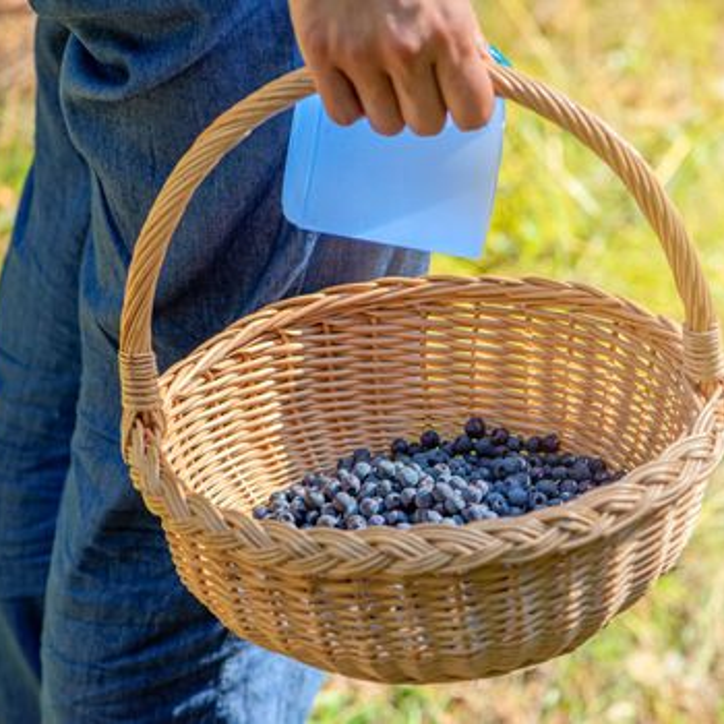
Of the woven basket rim near (439, 536) and the spot at pixel (29, 487), which is a longer way from the camera?
=> That would be the spot at pixel (29, 487).
Please determine how far apart the woven basket rim near (439, 536) and the basket handle near (298, 89) are.
=> About 0.23 m apart.
How far away does the basket handle near (298, 89) sit from the point where this was shot?
=> It's roughly 1.14 m from the lens.
What depth would a depth sensor at the camera report for the pile of blueberries near (439, 480)?
=> Roughly 1.25 m.
Say the depth of the blue plastic scoop near (394, 183).
=> Maybe 1.30 m.
What is the Euclidean distance between the pile of blueberries near (439, 480) and the blue plastic scoop near (394, 183)?
=> It's about 0.17 m.
Next, the distance between the spot at pixel (406, 323) and the spot at pixel (29, 487).
=> Roughly 0.32 m.
Say the depth of the spot at pixel (332, 218).
=> The depth is 1.28 m.
